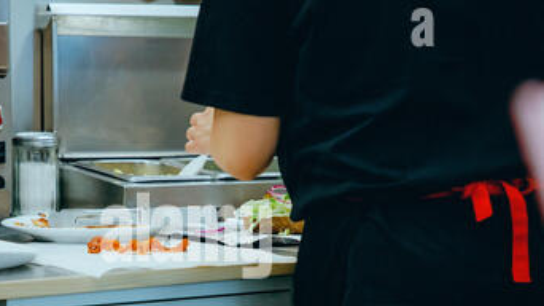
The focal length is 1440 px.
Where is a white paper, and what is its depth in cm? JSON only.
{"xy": [150, 262], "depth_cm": 213.2}
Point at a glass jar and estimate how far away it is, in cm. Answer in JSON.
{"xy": [35, 172], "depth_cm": 261.4}
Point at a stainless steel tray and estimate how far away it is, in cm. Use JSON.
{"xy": [163, 171], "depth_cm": 289.3}
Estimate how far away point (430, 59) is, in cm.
174.0
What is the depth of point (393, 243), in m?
1.77
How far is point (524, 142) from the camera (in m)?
1.77
